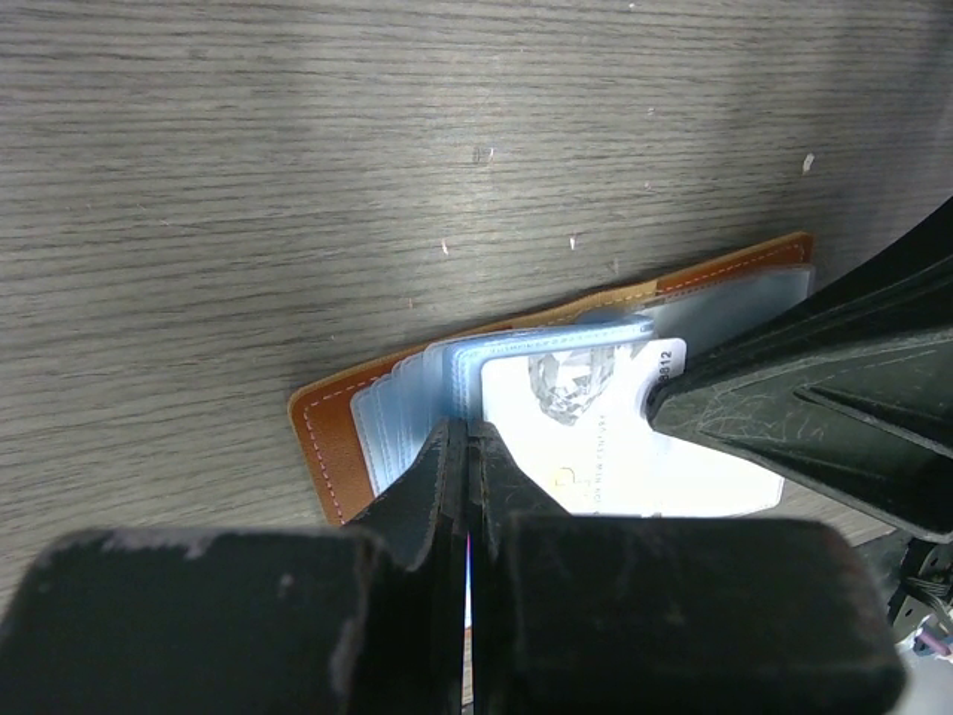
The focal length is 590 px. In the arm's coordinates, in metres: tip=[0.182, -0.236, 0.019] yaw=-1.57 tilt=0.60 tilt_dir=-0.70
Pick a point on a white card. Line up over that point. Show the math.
White card: pixel (568, 410)
Where the gripper would land: (453, 417)
Error right in the image: about 0.028 m
Error up in the image: about 0.002 m
Image right, in the arm's axes = (cos(yaw), sin(yaw)) = (cos(-1.57), sin(-1.57)) = (0.001, -1.000)
Image up, in the arm's axes = (-sin(yaw), cos(yaw)) = (1.000, 0.001)
Move = error right * image right + error up * image up = 0.028 * (0.001, -1.000) + 0.002 * (1.000, 0.001) = (0.002, -0.028) m
New position = tip + move = (0.182, -0.236) + (0.002, -0.028) = (0.184, -0.264) m
Distance to move = sqrt(0.002^2 + (-0.028)^2) = 0.028 m
Lined up before moving (within 0.02 m)? 0.028 >= 0.02, so no
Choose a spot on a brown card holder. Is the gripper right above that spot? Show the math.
Brown card holder: pixel (319, 408)
Where the gripper would land: (453, 417)
Error right in the image: about -0.034 m
Error up in the image: about 0.011 m
Image right, in the arm's axes = (cos(yaw), sin(yaw)) = (cos(-1.57), sin(-1.57)) = (0.001, -1.000)
Image up, in the arm's axes = (-sin(yaw), cos(yaw)) = (1.000, 0.001)
Move = error right * image right + error up * image up = -0.034 * (0.001, -1.000) + 0.011 * (1.000, 0.001) = (0.011, 0.034) m
New position = tip + move = (0.182, -0.236) + (0.011, 0.034) = (0.193, -0.202) m
Distance to move = sqrt(0.011^2 + 0.034^2) = 0.036 m
Lined up (within 0.02 m)? 0.036 >= 0.02, so no
